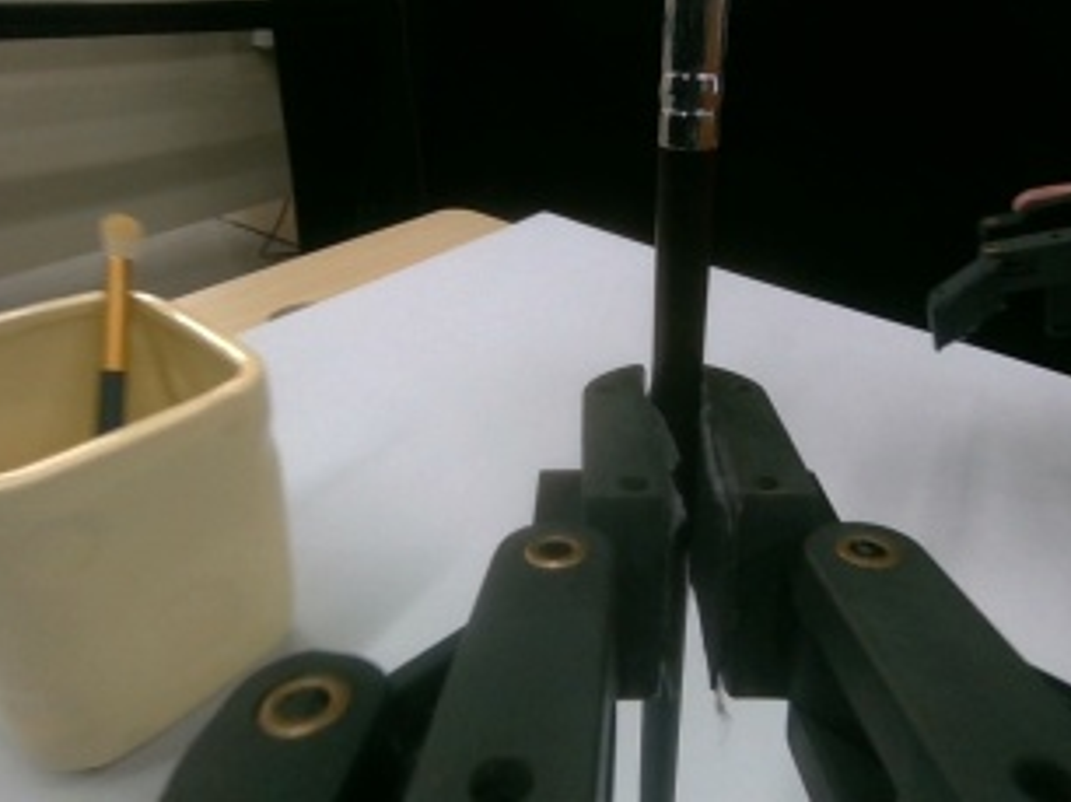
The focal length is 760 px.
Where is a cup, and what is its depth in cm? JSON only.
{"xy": [92, 548], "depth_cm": 18.2}
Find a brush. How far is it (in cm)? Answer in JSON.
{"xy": [117, 225], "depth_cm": 23.4}
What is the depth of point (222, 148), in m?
1.628
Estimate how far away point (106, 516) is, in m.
0.182
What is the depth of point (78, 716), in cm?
20.1
